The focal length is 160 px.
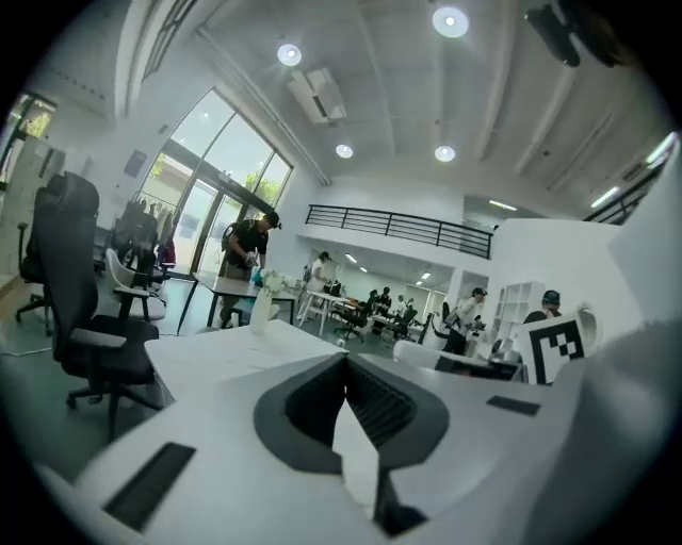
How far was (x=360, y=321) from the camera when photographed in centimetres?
308.8

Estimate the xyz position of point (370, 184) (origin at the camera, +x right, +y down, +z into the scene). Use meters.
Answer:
(1.033, -3.049, 5.086)

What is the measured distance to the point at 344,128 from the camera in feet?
13.47

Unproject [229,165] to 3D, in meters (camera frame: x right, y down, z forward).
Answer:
(-2.778, -2.712, 3.131)

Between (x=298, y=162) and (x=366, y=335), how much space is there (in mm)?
5771

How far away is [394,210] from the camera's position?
4.57m

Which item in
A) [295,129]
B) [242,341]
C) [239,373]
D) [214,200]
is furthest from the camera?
[295,129]

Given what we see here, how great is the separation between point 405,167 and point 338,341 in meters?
5.62

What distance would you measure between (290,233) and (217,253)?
2429mm

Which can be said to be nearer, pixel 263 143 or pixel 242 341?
pixel 242 341

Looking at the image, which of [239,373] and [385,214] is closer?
[239,373]

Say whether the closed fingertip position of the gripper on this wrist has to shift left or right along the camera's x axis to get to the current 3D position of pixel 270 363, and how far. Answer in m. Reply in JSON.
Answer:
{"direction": "left", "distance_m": 0.257}

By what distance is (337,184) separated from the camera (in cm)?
561.2

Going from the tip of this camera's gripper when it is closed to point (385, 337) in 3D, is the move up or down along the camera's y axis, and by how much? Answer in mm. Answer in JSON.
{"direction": "down", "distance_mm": 1617}

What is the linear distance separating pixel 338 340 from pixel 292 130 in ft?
18.92

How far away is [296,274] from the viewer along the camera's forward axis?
6076 millimetres

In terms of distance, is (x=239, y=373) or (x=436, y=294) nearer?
(x=239, y=373)

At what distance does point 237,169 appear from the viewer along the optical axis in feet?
10.99

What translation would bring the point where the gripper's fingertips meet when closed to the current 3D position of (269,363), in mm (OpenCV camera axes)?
(-259, 267, 389)

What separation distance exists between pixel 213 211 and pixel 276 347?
4.25m

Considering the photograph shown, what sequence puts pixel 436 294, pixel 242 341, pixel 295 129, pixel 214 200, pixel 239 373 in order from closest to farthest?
1. pixel 239 373
2. pixel 242 341
3. pixel 214 200
4. pixel 295 129
5. pixel 436 294

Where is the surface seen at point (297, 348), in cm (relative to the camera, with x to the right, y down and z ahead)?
(-19.3, 34.6, 68.3)

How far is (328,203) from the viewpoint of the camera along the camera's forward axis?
18.264 feet

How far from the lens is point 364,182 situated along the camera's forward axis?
5.18 m

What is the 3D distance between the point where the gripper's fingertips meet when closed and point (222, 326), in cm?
139.8

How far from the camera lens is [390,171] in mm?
4832

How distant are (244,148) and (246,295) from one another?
4366 mm
